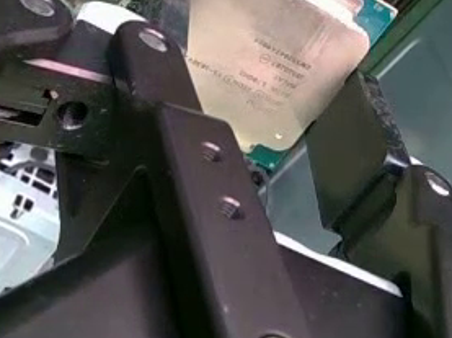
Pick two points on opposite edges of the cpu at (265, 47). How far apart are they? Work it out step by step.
Real span: about 4.1 cm
Endpoints: (189, 2), (336, 90)
Span in pixels = sqrt((336 - 189)^2 + (90 - 2)^2) = 171 px
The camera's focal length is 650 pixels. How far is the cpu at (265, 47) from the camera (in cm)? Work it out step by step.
Depth = focal length * real span / span in pixels = 650 * 4.1 / 171 = 15.6 cm
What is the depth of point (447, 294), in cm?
8.6
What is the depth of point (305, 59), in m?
0.148
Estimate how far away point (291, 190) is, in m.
0.342
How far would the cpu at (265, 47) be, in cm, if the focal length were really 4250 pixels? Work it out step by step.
Depth = focal length * real span / span in pixels = 4250 * 4.1 / 171 = 101.9 cm
